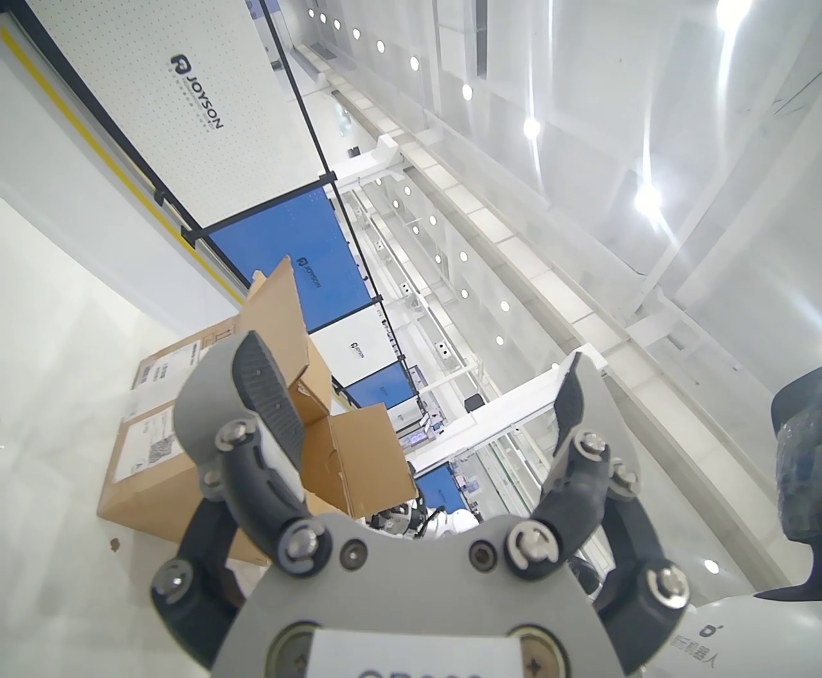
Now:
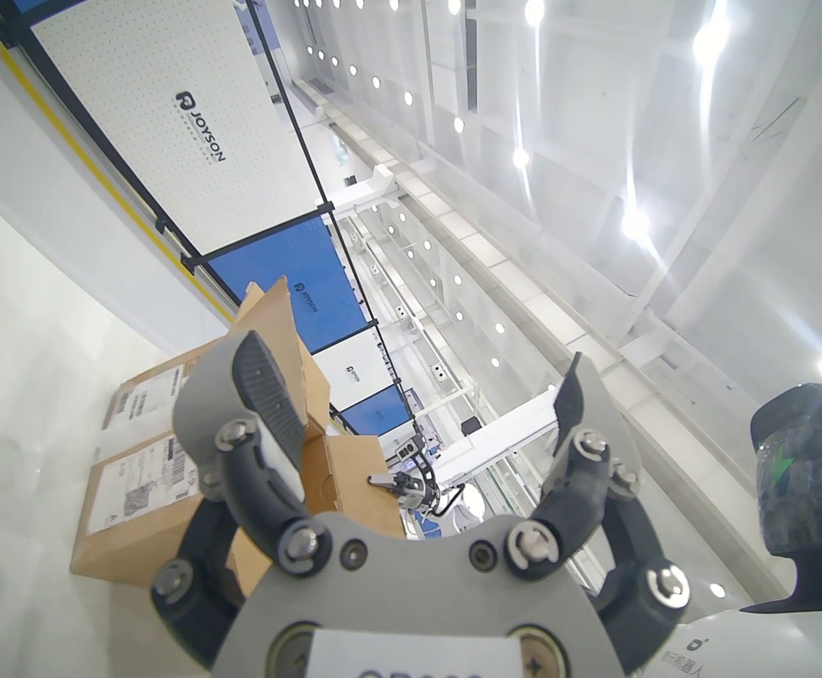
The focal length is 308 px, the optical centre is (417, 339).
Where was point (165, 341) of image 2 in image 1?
[168, 316]
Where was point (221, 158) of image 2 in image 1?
[218, 125]
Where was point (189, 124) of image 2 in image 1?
[185, 90]
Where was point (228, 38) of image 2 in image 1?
out of view
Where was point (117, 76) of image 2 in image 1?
[111, 40]
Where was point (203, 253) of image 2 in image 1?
[203, 226]
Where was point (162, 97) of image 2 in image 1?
[157, 61]
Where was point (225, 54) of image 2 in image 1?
[221, 14]
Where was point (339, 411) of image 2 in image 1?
[344, 386]
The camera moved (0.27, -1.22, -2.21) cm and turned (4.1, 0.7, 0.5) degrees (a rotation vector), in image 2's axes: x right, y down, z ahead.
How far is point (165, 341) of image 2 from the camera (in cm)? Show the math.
Match in image 1: (168, 316)
Lens distortion: too large to triangulate
Depth by eye ≈ 166.6 cm
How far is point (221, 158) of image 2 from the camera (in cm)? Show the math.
Match in image 1: (218, 125)
Lens distortion: too large to triangulate
Depth by eye ≈ 191.1 cm
